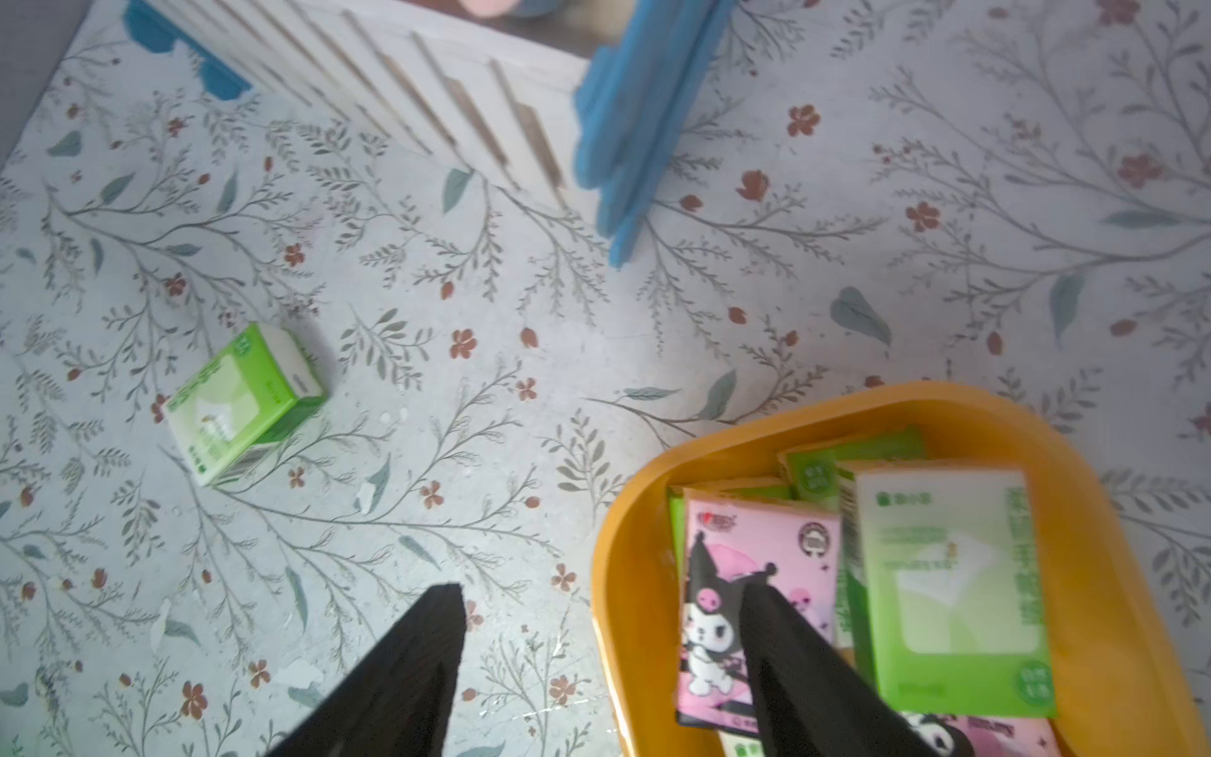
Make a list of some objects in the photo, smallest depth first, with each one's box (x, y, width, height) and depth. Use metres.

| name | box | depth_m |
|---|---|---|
| green box | [838, 462, 218, 256] | 0.138 |
| white and blue crate | [126, 0, 609, 266] | 0.148 |
| pink cartoon box | [677, 489, 163, 245] | 0.150 |
| green box | [778, 426, 149, 223] | 0.175 |
| green box | [166, 324, 161, 162] | 0.229 |

